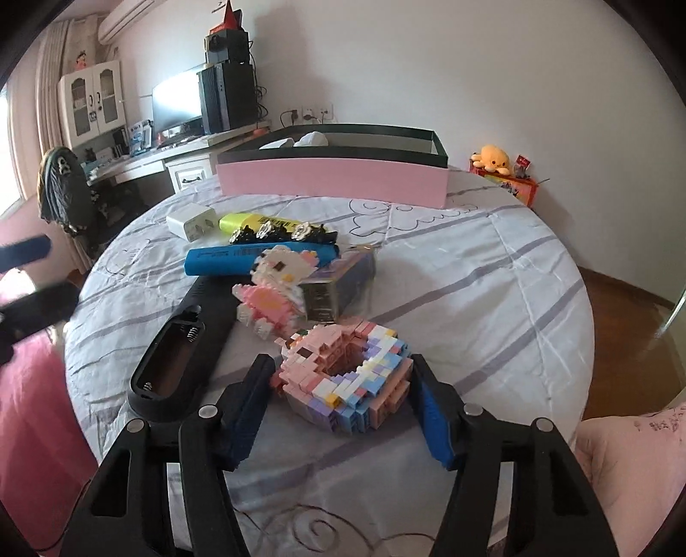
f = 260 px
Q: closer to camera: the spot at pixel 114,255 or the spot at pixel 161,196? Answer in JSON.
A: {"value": "spot at pixel 114,255"}
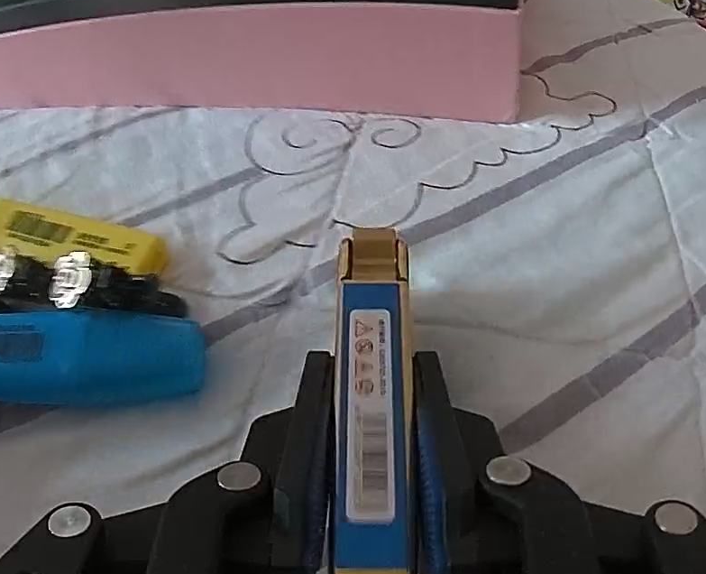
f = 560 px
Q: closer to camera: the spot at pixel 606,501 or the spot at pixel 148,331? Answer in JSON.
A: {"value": "spot at pixel 606,501"}
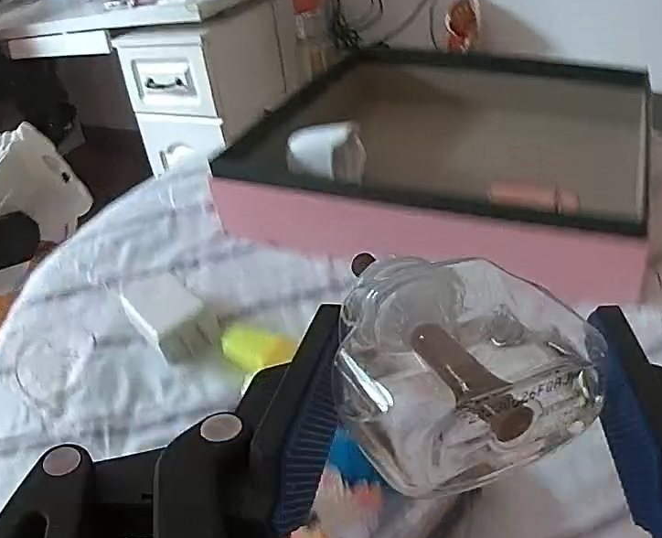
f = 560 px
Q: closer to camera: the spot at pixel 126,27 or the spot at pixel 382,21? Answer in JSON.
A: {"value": "spot at pixel 126,27"}
